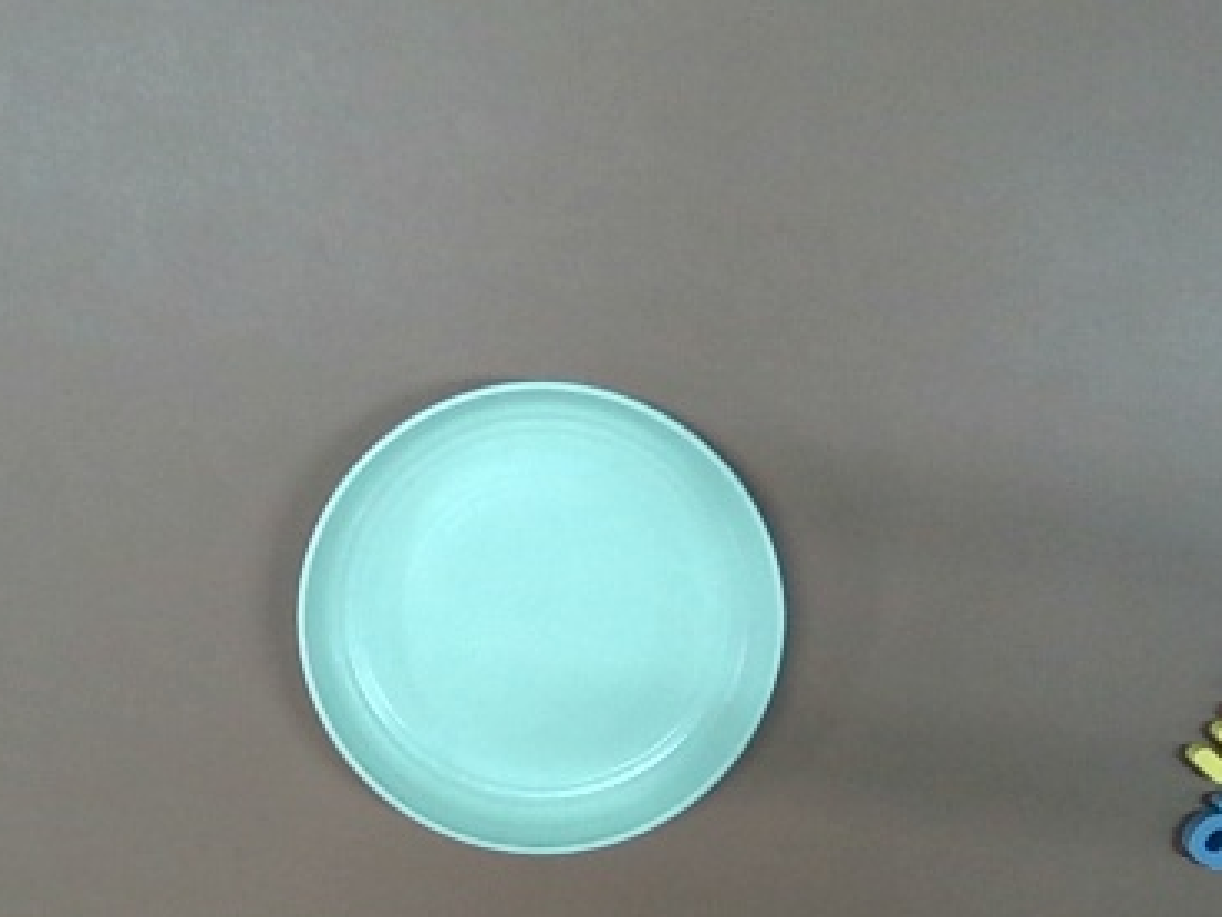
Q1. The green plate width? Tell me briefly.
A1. Approximately 0.199 meters.

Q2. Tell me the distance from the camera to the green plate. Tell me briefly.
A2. Depth: 0.546 meters.

